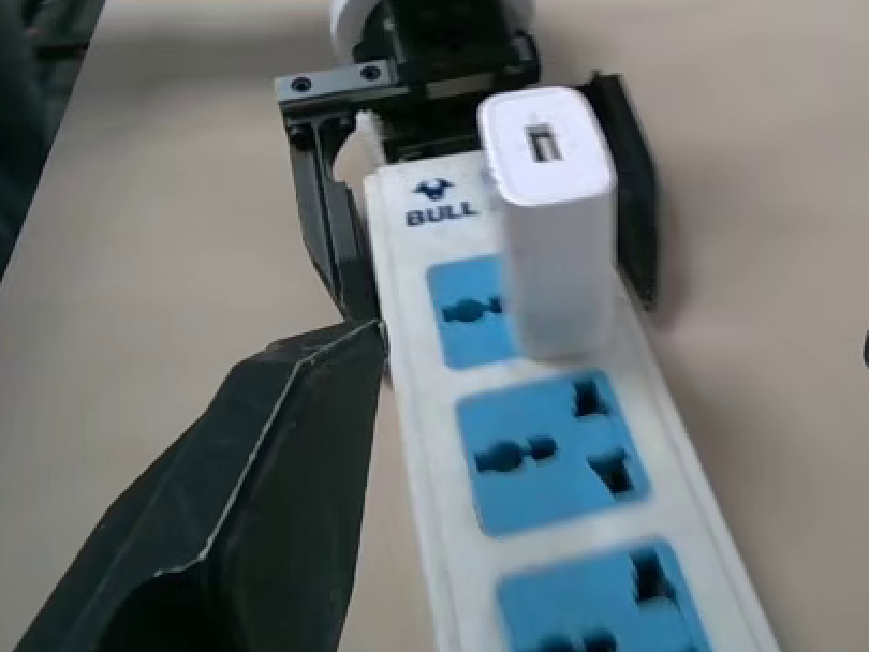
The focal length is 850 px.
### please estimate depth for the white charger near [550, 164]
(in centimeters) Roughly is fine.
17

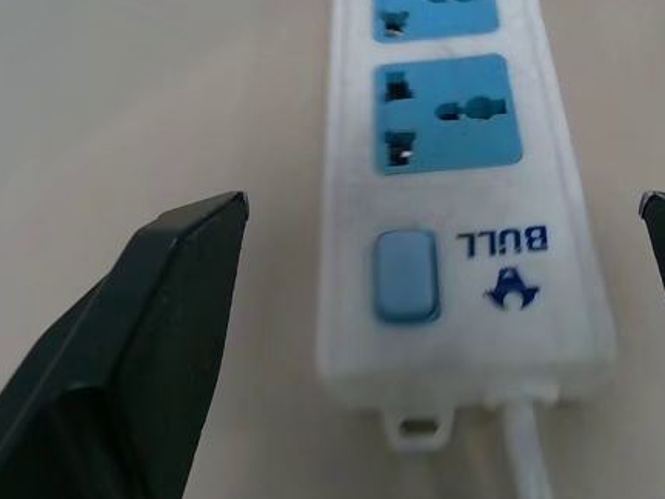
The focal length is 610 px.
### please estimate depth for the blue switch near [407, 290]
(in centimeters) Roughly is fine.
12

